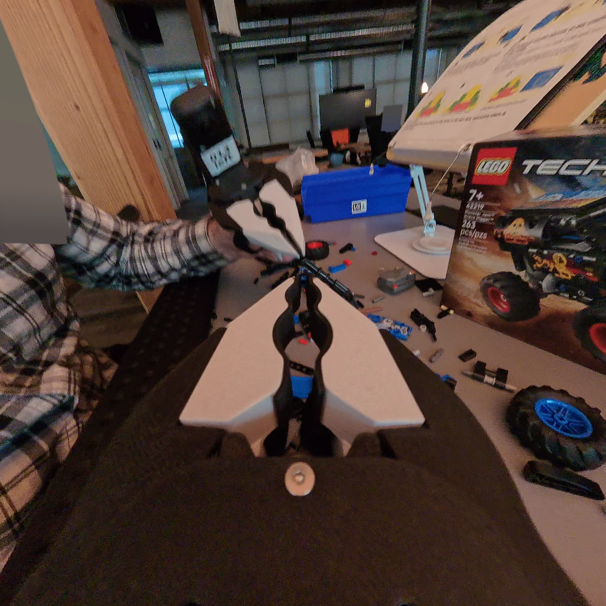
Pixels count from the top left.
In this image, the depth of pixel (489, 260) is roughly 26.9 cm.
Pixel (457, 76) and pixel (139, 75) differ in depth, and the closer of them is pixel (457, 76).
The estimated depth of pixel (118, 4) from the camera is 409.4 cm.
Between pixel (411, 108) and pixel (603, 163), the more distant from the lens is pixel (411, 108).
